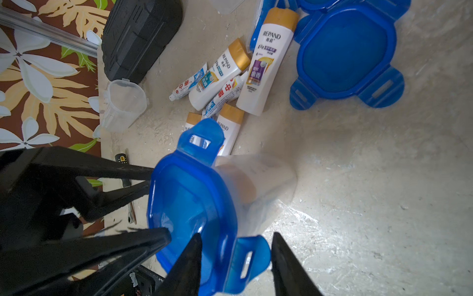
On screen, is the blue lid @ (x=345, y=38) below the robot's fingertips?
No.

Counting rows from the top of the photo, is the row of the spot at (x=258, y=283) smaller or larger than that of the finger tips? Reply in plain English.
The row number is larger for the spot at (x=258, y=283).

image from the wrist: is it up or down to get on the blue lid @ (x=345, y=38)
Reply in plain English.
To be aimed dead at the blue lid @ (x=345, y=38), I should move in my camera view up.

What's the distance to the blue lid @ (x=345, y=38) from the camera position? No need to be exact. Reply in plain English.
In this image, the depth of the blue lid @ (x=345, y=38) is roughly 170 millimeters.

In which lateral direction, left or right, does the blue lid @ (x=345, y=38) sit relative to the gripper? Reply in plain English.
In this image, the blue lid @ (x=345, y=38) sits on the gripper's right.

